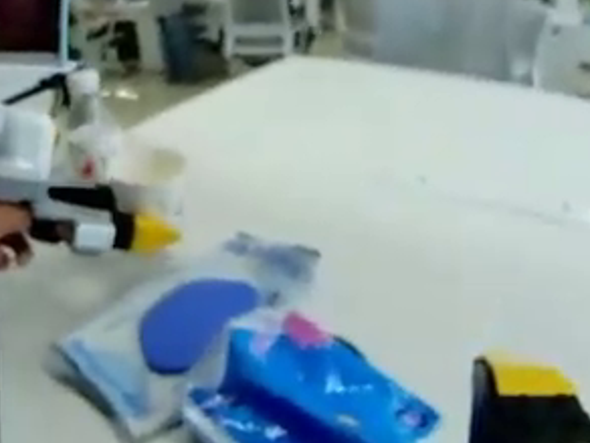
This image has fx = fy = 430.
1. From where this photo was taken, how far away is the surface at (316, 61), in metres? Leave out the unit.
1.090
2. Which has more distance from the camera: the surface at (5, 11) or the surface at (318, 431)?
surface at (5, 11)
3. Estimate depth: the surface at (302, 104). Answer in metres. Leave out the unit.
0.792
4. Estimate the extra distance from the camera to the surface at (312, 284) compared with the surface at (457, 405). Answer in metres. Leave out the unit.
0.105
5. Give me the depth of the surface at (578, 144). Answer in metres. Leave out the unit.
0.618
